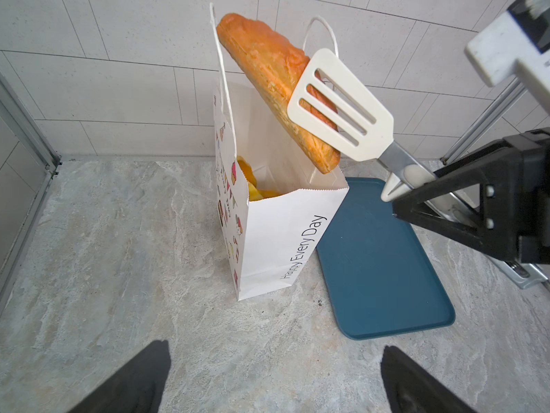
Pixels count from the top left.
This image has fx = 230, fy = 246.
Question: From the camera, how far is the orange-brown triangular pastry @ <268, 71>? Use a full sentence.
Answer: Measured from the camera, the orange-brown triangular pastry @ <268, 71> is 19.1cm away.

Question: Distance of the white paper bag @ <279, 232> from the lens? Use a full sentence.
Answer: From the look of it, the white paper bag @ <279, 232> is 27.9cm from the camera.

Question: Camera distance of the flat dark teal tray @ <379, 257>? Use a full sentence.
Answer: Looking through the camera, the flat dark teal tray @ <379, 257> is about 52.4cm away.

Question: From the camera's point of view, is point <12, 278> more than 20cm away? Write 1 for yes and 0 for no.
Answer: 1

Question: Let me know whether point <305, 302> is farther from the camera than 32cm. Write 1 for yes and 0 for no.
Answer: 1

Question: Estimate the camera's range to point <72, 186>. Use a full sentence.
Answer: Point <72, 186> appears at a camera distance of 50.6cm.

